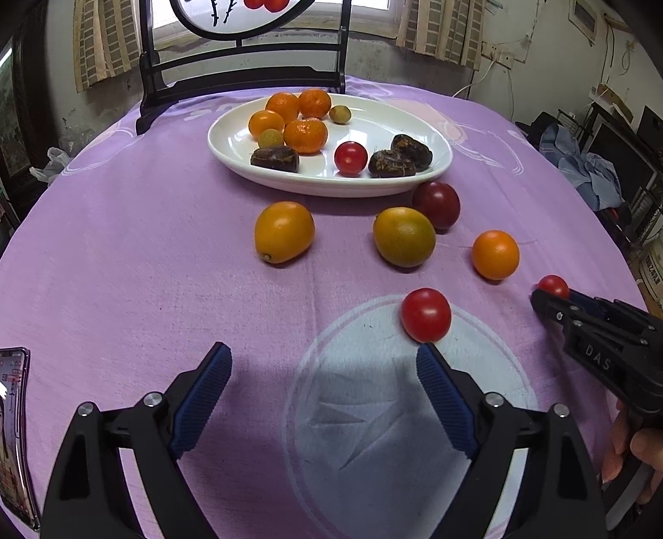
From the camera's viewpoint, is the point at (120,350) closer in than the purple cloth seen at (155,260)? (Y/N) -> Y
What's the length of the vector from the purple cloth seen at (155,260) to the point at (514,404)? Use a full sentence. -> In the real scene, the purple cloth seen at (155,260) and the point at (514,404) are separated by 25.8 cm, point to point.
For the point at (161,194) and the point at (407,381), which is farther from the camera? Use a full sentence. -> Of the point at (161,194) and the point at (407,381), the one with the larger depth is the point at (161,194).
